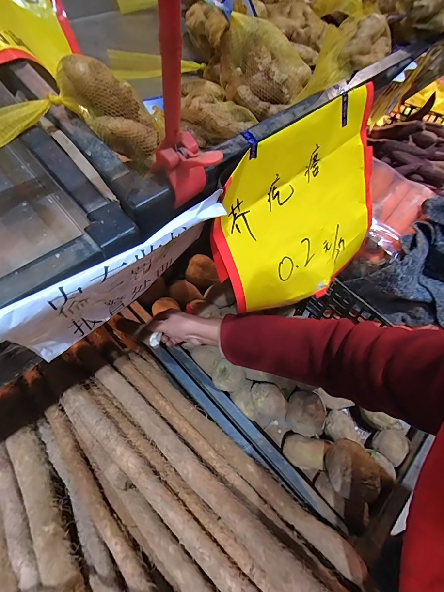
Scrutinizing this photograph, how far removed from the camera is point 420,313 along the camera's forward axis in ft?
1.865

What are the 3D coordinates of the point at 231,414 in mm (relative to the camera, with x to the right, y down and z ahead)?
(19, 228, 535)

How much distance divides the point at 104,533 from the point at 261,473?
24.0cm

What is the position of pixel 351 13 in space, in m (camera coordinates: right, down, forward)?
(0.205, -0.447, 0.442)

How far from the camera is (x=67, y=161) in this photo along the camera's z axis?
0.225m

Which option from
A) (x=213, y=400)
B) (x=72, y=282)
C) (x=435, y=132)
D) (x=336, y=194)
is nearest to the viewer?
(x=72, y=282)

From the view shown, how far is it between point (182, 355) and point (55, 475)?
28.7cm

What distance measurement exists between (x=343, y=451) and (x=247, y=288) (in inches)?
12.75

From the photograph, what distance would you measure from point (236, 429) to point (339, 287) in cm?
34.4

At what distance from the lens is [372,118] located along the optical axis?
1.681 feet

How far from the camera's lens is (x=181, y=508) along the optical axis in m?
0.377

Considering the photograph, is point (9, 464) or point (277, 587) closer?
point (277, 587)

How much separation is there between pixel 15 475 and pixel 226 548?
12.94 inches

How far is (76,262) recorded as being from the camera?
19.5cm

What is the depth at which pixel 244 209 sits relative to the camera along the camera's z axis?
0.326 metres

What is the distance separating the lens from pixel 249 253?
0.353m

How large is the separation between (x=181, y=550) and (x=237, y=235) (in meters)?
0.409

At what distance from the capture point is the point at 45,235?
27.2 centimetres

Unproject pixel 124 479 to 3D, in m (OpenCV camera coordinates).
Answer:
(-0.143, 0.269, 0.408)

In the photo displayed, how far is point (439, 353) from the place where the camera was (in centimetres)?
23.5

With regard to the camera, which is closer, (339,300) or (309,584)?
(309,584)

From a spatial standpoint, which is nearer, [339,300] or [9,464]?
[9,464]

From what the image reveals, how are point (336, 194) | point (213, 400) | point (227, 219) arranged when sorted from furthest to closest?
1. point (213, 400)
2. point (336, 194)
3. point (227, 219)
